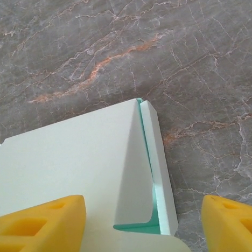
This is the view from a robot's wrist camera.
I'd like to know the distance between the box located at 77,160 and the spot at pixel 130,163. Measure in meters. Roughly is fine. About 0.04 meters.
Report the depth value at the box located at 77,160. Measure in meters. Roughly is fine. About 0.15 meters.
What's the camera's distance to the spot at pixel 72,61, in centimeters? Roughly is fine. About 25 centimeters.
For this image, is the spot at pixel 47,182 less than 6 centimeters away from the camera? Nope.
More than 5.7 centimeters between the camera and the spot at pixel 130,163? Yep.
